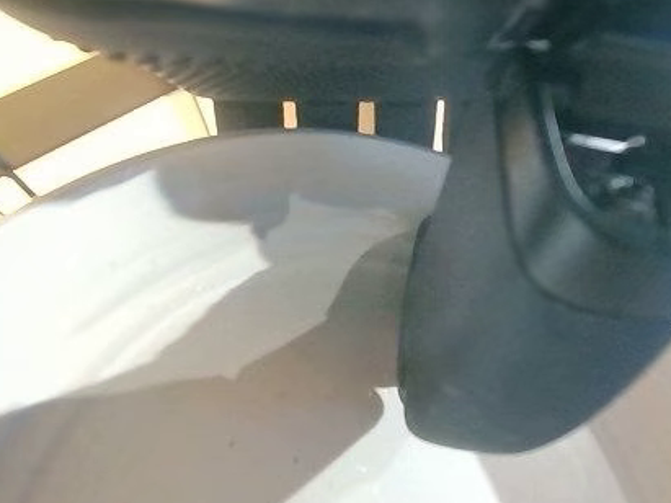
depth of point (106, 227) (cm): 9.5
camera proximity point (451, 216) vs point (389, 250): point (451, 216)
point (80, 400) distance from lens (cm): 10.1
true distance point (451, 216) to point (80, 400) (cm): 7.9
